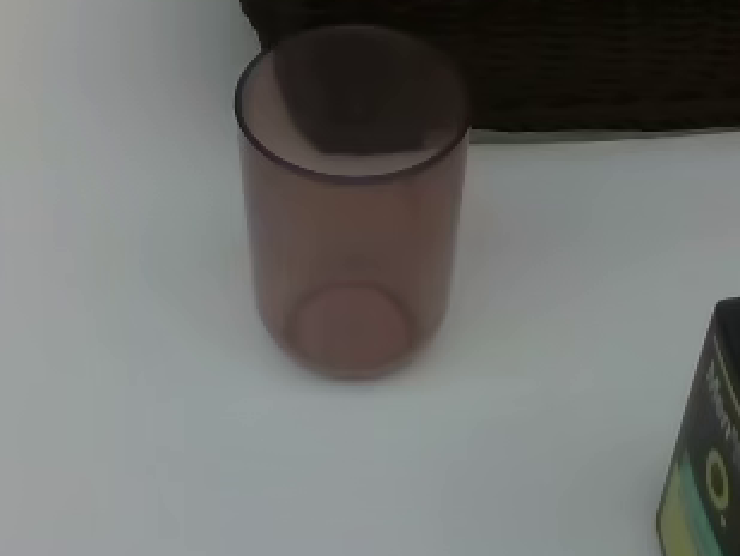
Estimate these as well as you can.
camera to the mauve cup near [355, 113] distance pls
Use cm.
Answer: about 43.8 cm
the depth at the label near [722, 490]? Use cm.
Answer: about 37.3 cm
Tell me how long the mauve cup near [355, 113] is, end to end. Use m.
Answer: about 0.109 m
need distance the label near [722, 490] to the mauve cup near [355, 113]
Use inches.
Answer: about 6.2 in
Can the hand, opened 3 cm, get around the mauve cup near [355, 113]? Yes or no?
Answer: no
